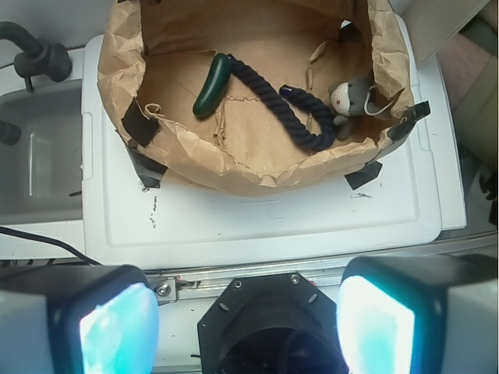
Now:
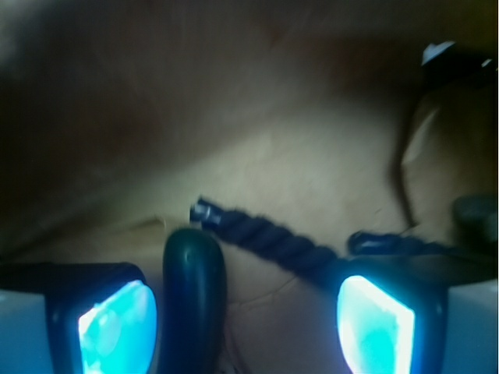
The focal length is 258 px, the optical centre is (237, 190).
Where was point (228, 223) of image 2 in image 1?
[236, 64]
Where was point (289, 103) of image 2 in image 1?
[276, 31]
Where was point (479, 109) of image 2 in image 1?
[357, 54]
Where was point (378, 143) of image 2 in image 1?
[308, 58]
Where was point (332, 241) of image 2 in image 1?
[273, 87]
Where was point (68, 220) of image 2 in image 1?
[178, 47]
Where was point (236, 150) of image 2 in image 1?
[249, 43]
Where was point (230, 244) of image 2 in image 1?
[233, 73]
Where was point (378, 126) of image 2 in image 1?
[311, 52]
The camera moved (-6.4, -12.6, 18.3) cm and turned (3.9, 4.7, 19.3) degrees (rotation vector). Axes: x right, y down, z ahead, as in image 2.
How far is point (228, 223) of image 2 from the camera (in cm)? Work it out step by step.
Match in image 1: (236, 64)
Lens distortion: small
Without the rotation = (236, 64) rotated by (-3.9, -4.7, -19.3) degrees = (178, 94)
Disparity in y = 94 − 223 = -129 px
Pixels from centre = 94 − 190 = -96 px
Depth = (focal length × move down − pixels from centre × move ahead) ÷ disparity = (258 × (-12.6) − (-96) × 18.3) ÷ (-129) = (-3250.8 − (-1756.8)) ÷ (-129) = -1494 ÷ (-129) = 11.6 cm
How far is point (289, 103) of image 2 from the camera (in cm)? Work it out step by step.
Match in image 1: (276, 31)
Lens distortion: too large to triangulate
Depth by eye ≈ 12.4 cm
